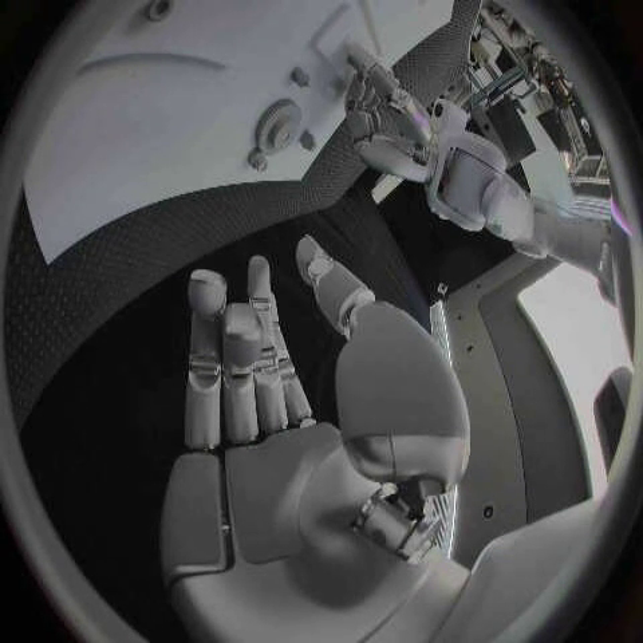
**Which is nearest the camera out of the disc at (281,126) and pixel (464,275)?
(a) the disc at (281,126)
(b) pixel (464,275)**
a

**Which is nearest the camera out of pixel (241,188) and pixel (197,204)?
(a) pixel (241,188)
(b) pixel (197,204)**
b

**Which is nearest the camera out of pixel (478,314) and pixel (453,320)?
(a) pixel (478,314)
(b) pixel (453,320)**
a

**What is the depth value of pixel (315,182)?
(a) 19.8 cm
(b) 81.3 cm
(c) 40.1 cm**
c

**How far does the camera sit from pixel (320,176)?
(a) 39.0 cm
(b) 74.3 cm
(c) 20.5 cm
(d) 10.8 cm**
a

